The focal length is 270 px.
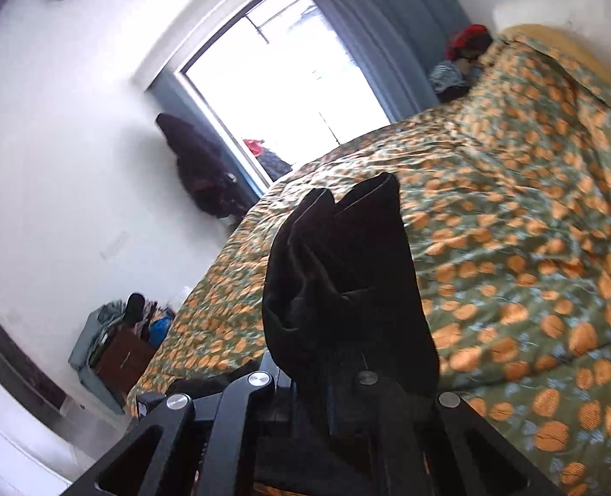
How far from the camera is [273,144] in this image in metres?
3.44

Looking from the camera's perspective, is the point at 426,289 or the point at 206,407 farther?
the point at 426,289

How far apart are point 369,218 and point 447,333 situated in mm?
347

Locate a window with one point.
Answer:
[289,78]

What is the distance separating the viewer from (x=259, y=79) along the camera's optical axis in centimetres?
253.3

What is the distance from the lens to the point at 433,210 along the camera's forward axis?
64.6 centimetres

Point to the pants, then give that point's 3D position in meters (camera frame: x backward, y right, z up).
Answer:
[341, 281], at (-0.120, 0.016, -0.015)

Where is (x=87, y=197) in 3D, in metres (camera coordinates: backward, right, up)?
(-1.764, -1.963, 0.475)

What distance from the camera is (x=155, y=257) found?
222.8 centimetres

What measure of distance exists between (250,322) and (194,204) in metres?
2.42

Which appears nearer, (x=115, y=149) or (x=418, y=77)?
(x=418, y=77)

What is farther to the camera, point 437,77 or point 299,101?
point 299,101

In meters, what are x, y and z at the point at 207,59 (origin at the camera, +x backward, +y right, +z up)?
(-2.455, -1.187, 2.280)

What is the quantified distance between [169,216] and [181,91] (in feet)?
5.09

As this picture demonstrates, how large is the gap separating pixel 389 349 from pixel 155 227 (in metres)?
2.68

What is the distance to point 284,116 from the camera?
2.85m

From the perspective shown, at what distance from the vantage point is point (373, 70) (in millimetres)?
1812

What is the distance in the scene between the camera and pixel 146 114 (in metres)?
2.44

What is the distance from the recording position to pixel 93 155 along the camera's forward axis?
1854 millimetres
